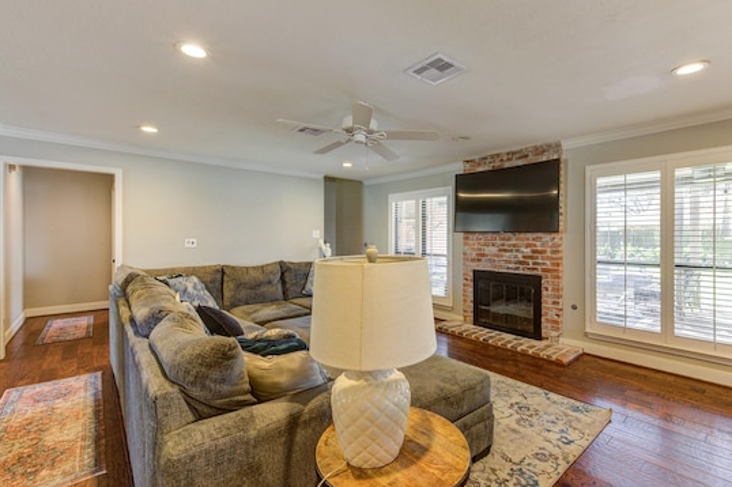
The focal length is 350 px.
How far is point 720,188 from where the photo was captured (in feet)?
9.41

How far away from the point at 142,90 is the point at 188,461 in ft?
8.65

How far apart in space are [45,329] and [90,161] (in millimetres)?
2504

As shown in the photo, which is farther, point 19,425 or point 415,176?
point 415,176

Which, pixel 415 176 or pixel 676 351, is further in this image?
pixel 415 176

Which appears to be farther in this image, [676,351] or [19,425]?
[676,351]

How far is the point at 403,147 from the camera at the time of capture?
4.31 metres

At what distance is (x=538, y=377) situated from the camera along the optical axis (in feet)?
10.5

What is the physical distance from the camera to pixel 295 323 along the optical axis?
3.71 metres

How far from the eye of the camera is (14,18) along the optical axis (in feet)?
6.09

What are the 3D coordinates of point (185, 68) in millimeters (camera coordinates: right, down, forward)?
(-1150, -1130, 2330)

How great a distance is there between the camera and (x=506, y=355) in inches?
150

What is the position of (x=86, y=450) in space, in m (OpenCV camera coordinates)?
(-1.70, 1.26, 2.31)

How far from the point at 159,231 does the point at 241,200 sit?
114cm

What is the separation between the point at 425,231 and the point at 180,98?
3903 mm

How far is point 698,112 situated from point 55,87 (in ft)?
16.9

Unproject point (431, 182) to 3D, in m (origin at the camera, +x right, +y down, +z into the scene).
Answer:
(1.08, -0.98, 5.60)

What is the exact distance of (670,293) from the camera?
10.4ft

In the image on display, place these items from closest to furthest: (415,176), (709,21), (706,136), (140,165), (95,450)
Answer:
(709,21)
(95,450)
(706,136)
(140,165)
(415,176)

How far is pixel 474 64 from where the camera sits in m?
2.15

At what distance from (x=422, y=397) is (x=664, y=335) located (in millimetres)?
2947

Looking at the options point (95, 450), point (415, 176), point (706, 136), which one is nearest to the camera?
point (95, 450)

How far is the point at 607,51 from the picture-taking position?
194 cm
